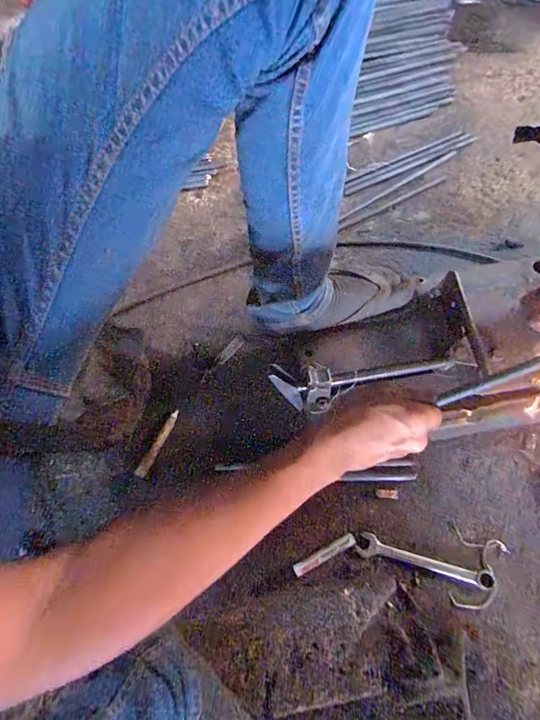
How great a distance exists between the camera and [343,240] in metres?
0.78

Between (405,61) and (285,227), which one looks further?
(405,61)

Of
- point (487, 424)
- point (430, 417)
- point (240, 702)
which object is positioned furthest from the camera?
point (487, 424)

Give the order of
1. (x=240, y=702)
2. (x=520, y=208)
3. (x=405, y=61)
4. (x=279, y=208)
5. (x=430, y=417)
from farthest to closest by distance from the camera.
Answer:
(x=405, y=61)
(x=520, y=208)
(x=240, y=702)
(x=279, y=208)
(x=430, y=417)

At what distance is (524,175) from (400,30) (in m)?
0.41

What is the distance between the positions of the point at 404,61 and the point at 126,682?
1.16 m

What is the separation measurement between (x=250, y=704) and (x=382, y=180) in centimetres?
90.7

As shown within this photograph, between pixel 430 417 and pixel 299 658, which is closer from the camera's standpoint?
pixel 430 417

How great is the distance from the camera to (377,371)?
1.990ft

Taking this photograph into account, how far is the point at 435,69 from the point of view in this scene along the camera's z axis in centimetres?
87.0

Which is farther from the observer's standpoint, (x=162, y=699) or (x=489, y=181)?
(x=489, y=181)

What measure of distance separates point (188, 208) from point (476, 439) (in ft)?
2.28

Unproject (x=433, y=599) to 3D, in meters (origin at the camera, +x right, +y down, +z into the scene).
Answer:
(0.233, 0.342, 0.566)

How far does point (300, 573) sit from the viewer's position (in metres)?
0.57

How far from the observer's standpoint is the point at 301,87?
30.0cm

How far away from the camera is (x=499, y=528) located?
60.5 centimetres

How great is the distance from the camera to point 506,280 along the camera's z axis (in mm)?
667

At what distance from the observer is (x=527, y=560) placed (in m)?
0.58

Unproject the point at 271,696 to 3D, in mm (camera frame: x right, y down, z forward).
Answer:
(2, 417, 491)

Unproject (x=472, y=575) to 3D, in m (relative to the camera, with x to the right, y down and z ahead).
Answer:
(0.296, 0.315, 0.579)

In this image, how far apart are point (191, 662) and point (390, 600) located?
27.8 centimetres

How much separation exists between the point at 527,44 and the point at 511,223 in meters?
0.53

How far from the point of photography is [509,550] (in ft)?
1.94
